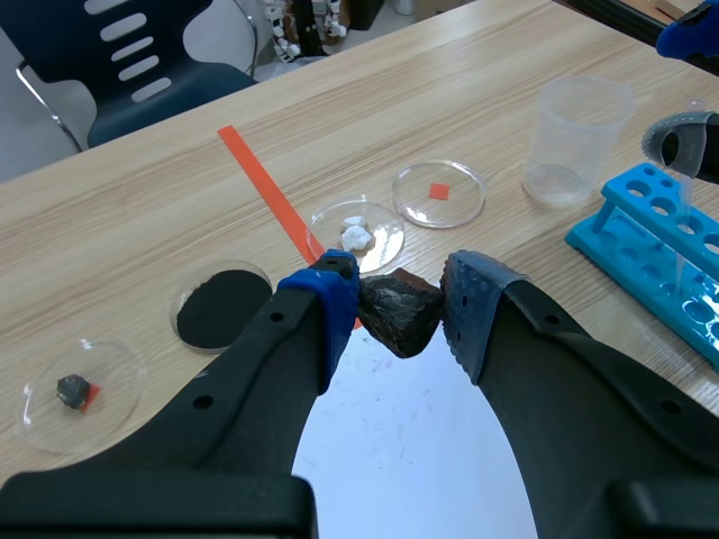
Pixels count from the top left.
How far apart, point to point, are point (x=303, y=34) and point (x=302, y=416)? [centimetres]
208.2 centimetres or so.
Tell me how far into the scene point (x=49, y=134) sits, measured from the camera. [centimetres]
107.1 centimetres, roughly.
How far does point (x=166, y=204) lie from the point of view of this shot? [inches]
18.3 inches from the camera.
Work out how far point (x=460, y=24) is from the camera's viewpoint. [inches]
About 25.3 inches from the camera.
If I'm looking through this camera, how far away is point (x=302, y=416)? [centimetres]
Depth: 11.3 centimetres.
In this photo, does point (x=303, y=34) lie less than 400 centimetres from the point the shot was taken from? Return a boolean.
true
